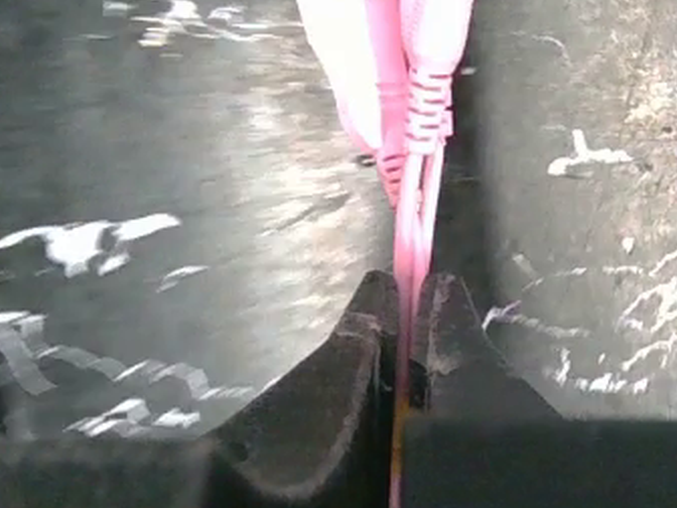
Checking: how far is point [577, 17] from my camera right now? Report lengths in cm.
16.3 cm
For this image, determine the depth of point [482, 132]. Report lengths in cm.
17.2 cm
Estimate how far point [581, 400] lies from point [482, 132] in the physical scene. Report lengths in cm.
6.1 cm
